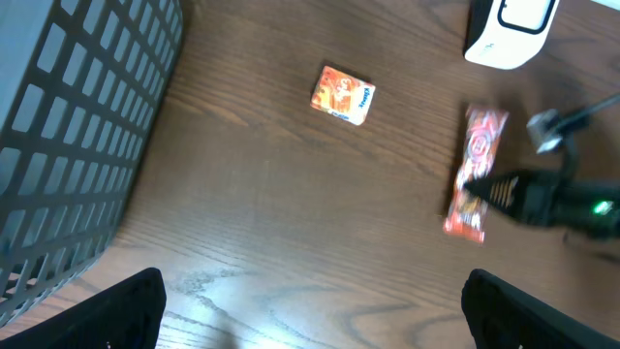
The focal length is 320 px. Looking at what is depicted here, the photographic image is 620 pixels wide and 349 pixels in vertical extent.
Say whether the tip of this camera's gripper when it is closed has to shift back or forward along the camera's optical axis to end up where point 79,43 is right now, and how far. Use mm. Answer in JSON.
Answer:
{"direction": "forward", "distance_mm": 101}

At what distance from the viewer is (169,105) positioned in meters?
0.415

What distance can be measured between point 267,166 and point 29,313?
13.27 inches

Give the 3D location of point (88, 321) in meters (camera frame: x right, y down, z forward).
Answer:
(-0.048, 0.031, 0.066)

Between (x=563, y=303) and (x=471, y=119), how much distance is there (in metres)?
0.309

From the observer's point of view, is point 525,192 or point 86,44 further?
point 525,192

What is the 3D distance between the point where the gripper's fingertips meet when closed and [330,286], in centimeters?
35.1

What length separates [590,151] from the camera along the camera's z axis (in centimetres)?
49.1

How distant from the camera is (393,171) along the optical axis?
44.7 centimetres

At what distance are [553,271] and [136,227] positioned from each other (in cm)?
59.7

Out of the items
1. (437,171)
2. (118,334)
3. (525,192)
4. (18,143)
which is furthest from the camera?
(437,171)

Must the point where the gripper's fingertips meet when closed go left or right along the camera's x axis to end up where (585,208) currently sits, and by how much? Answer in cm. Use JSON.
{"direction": "right", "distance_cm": 27.4}

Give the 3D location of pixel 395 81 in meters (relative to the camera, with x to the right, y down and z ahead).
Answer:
(0.122, -0.136, 0.458)

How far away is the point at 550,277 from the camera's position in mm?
466

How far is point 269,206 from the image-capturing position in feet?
1.385

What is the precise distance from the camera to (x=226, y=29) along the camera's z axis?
43.3 cm

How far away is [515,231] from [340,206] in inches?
10.58

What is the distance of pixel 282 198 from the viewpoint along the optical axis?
42.5 centimetres

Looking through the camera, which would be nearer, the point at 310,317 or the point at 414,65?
the point at 310,317

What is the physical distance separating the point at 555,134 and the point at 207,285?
18.15 inches

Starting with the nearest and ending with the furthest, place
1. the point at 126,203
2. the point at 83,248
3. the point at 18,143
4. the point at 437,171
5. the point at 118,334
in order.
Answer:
the point at 118,334
the point at 18,143
the point at 83,248
the point at 126,203
the point at 437,171

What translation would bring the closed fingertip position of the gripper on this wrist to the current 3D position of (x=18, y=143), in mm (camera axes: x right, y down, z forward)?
(-159, -51, 74)

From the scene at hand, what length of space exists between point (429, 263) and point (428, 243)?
2.7cm

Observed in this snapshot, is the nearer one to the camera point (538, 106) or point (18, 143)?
point (18, 143)

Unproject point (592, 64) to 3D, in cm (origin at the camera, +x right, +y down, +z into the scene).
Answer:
(45.3, -17.9, 50.4)

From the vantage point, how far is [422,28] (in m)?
0.470

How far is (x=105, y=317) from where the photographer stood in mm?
71
